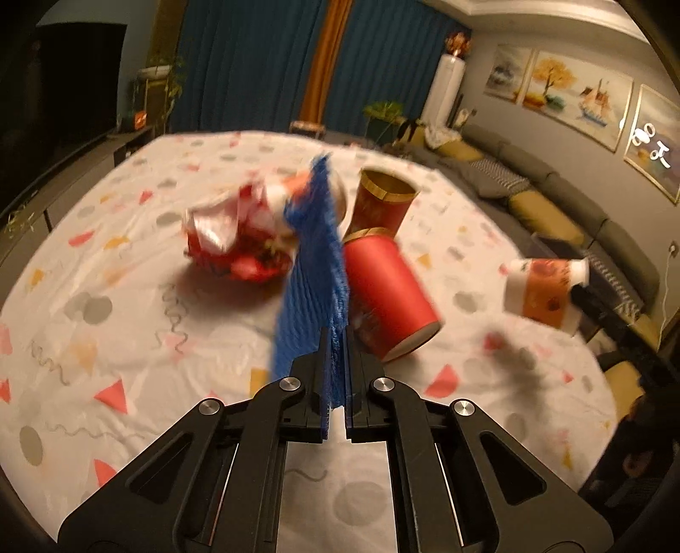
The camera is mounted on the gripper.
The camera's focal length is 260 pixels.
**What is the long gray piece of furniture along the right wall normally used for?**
Sitting or lounging

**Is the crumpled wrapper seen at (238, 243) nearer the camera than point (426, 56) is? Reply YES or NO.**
YES.

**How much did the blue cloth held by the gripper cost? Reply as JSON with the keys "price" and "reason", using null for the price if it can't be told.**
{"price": null, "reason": "The photo does not show what the blue cloth cost."}

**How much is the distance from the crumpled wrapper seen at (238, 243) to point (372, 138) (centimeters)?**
approx 135.5 cm

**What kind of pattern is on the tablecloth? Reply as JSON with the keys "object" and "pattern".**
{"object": "tablecloth", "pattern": "scattered colored shapes and squiggly lines on a white background"}

